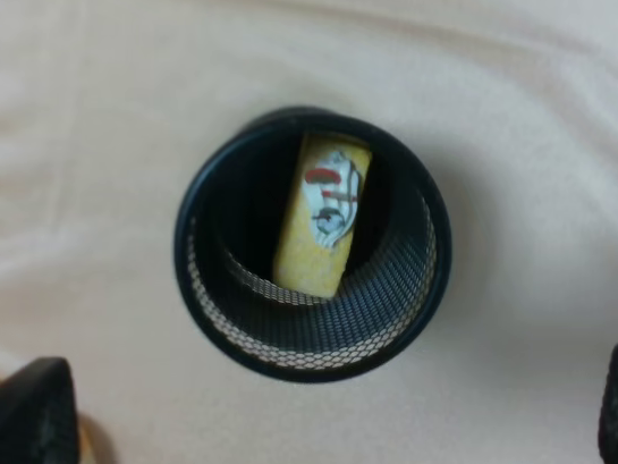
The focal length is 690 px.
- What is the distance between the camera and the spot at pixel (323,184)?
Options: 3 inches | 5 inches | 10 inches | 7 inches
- 10 inches
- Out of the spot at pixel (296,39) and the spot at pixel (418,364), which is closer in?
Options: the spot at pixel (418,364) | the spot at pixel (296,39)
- the spot at pixel (296,39)
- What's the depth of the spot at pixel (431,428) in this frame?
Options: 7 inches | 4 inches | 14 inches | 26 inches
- 14 inches
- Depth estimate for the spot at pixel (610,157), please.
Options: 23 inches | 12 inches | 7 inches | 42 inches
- 12 inches
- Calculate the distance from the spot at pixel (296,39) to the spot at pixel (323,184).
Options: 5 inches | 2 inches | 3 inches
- 3 inches
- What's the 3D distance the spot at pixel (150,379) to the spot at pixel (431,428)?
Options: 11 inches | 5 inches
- 5 inches
